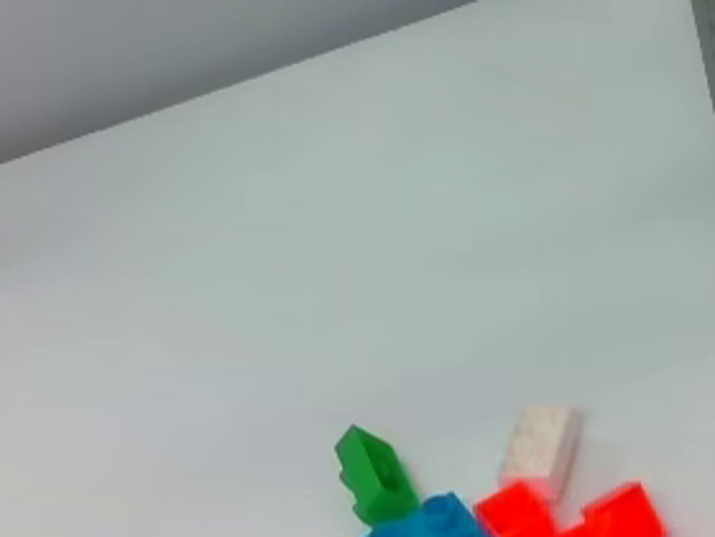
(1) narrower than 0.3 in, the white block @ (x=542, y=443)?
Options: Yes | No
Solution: No
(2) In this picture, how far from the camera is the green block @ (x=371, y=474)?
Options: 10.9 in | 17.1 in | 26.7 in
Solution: 17.1 in
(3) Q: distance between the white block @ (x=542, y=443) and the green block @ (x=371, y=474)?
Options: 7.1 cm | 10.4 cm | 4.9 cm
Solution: 4.9 cm
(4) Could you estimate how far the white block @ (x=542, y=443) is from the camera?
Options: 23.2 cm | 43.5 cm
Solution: 43.5 cm
